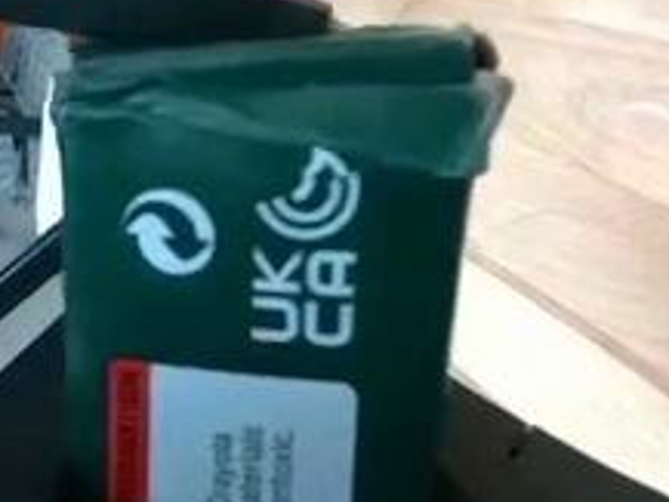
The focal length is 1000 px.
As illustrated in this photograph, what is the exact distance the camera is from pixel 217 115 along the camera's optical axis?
63mm

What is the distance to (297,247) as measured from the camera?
2.55 inches

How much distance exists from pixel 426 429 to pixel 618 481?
0.01 metres

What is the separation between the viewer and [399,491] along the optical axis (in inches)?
2.74

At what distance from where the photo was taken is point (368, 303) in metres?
0.07

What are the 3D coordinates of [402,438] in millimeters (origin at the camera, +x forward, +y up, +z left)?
(69, -12, -4)

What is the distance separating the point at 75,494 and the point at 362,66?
0.117 ft

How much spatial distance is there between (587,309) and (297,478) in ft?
0.99

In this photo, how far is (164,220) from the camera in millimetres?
64

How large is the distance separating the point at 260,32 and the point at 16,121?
2.66 metres

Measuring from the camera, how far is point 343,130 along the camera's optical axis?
0.06 metres

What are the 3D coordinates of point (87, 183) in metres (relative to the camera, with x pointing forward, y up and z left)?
(0.064, 0.004, 0.016)

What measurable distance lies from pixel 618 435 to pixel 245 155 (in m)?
0.30

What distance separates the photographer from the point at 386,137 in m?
0.06

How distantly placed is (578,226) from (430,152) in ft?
1.01

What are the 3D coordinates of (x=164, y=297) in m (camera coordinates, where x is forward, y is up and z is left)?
(0.065, -0.003, 0.011)

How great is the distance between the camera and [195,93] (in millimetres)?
63

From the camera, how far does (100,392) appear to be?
6.7 centimetres
